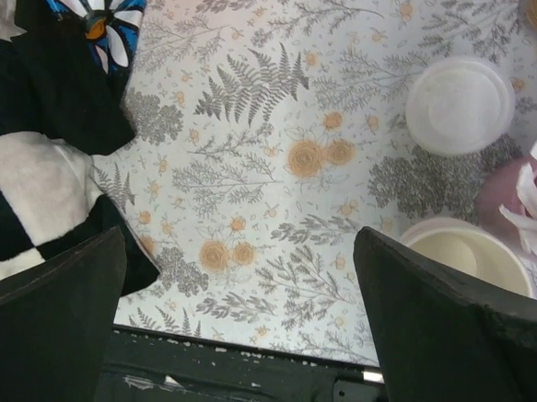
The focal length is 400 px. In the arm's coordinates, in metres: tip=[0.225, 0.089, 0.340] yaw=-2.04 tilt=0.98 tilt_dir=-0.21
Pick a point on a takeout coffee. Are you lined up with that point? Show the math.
Takeout coffee: pixel (460, 105)
Going straight down, the gripper lands at: (346, 215)
Offset right in the image ≈ 0.114 m
Offset up in the image ≈ 0.107 m
Image right, in the arm's axes = (cos(yaw), sin(yaw)) = (cos(-2.04), sin(-2.04)) = (-0.452, -0.892)
Image up, in the arm's axes = (-sin(yaw), cos(yaw)) = (0.892, -0.452)
Move = offset right × image right + offset up × image up = 0.114 × (-0.452, -0.892) + 0.107 × (0.892, -0.452) = (0.044, -0.150) m
Goal = tip + move = (0.225, 0.089) + (0.044, -0.150) = (0.269, -0.061) m
Distance to move = √(0.044² + (-0.150)²) = 0.156 m
Lined up (within 0.02 m)? 0.156 ≥ 0.02, so no
